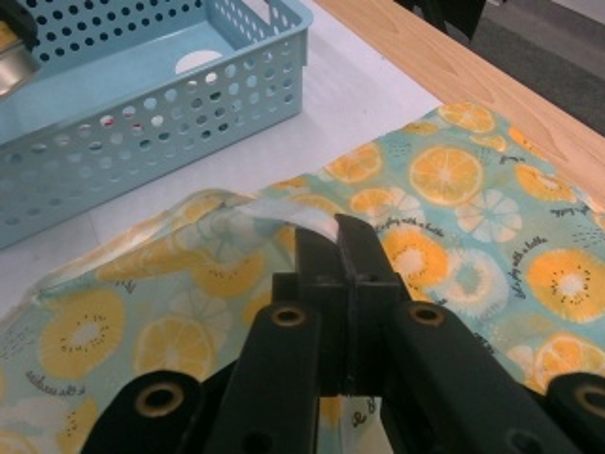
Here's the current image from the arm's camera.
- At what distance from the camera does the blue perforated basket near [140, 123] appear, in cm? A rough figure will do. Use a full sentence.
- Measured from the camera, the blue perforated basket near [140, 123] is 28 centimeters away.
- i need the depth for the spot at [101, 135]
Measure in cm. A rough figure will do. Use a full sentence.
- Along the camera's viewing axis, the spot at [101, 135] is 27 centimeters out.
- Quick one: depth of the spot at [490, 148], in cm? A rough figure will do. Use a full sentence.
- The range from the camera to the spot at [490, 148] is 32 centimeters.
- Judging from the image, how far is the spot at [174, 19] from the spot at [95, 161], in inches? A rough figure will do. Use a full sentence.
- In the real scene, the spot at [174, 19] and the spot at [95, 161] are separated by 9 inches, point to point.
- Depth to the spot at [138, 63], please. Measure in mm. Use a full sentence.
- Looking through the camera, the spot at [138, 63] is about 416 millimeters away.
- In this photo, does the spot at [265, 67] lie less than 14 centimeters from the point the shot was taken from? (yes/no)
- No.
